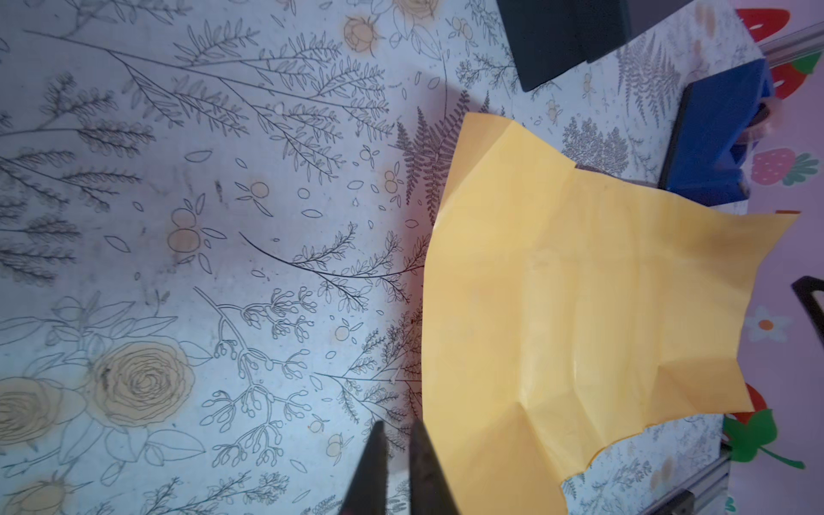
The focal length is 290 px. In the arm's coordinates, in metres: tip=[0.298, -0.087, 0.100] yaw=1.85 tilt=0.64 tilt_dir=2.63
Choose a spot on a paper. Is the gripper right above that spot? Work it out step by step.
Paper: at (588, 280)
Going straight down, the gripper lands at: (325, 354)
Gap right in the picture ≈ 0.274 m
Gap up in the picture ≈ 0.034 m
Picture right, in the arm's axes = (cos(yaw), sin(yaw)) = (cos(1.85), sin(1.85)) = (-0.276, 0.961)
Picture up, in the arm's axes = (-sin(yaw), cos(yaw)) = (-0.961, -0.276)
Move = gap right × picture right + gap up × picture up = 0.274 × (-0.276, 0.961) + 0.034 × (-0.961, -0.276) = (-0.108, 0.254) m
New position = tip + move = (0.298, -0.087) + (-0.108, 0.254) = (0.190, 0.167) m
Length of the move = √((-0.108)² + 0.254²) = 0.276 m
Lined up (within 0.02 m)? 0.276 ≥ 0.02, so no
